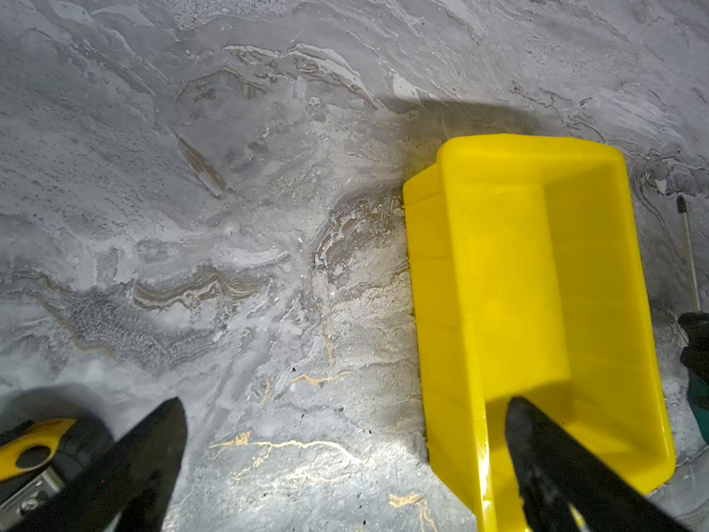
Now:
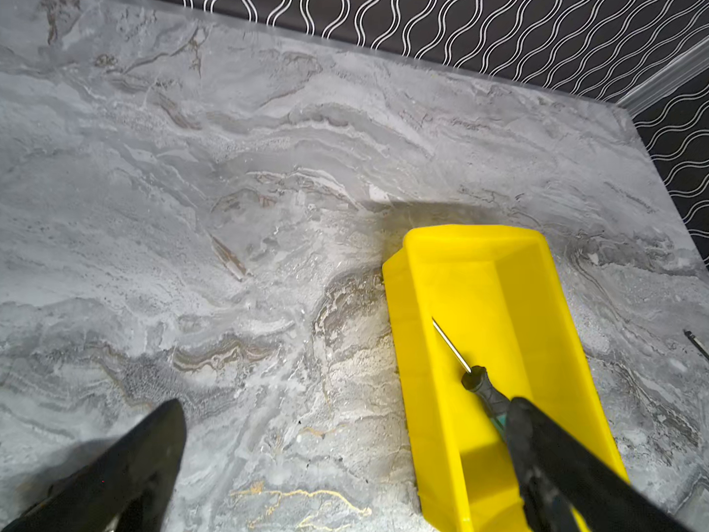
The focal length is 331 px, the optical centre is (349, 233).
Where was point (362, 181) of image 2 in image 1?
[384, 68]
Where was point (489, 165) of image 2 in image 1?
[552, 55]
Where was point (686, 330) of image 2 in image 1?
out of view
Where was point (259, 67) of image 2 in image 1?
out of view
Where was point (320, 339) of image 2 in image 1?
[321, 274]
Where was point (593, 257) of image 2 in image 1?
[660, 184]
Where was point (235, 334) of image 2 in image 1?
[213, 266]
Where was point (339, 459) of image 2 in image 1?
[339, 409]
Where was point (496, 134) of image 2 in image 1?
[567, 11]
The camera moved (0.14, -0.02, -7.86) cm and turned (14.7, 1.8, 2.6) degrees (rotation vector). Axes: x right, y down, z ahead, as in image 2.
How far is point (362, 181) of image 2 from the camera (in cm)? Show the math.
Match in image 1: (384, 68)
Lens distortion: small, but non-square pixels can throw off triangulation
Estimated depth ≈ 40.1 cm
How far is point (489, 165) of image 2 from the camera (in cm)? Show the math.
Match in image 1: (552, 55)
Lens distortion: small, but non-square pixels can throw off triangulation
Estimated depth ≈ 49.5 cm
